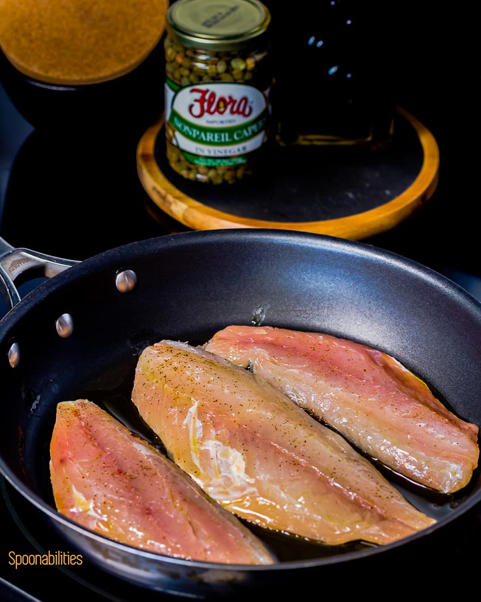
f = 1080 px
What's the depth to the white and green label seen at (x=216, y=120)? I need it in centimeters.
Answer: 68 cm
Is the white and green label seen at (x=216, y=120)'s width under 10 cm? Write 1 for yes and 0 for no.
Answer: 1
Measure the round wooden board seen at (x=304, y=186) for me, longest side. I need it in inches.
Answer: 8 in
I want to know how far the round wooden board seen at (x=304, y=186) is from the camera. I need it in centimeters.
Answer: 73 cm
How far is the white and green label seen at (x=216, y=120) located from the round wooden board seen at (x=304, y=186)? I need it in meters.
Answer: 0.08 m
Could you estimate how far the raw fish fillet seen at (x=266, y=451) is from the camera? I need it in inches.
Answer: 22 in
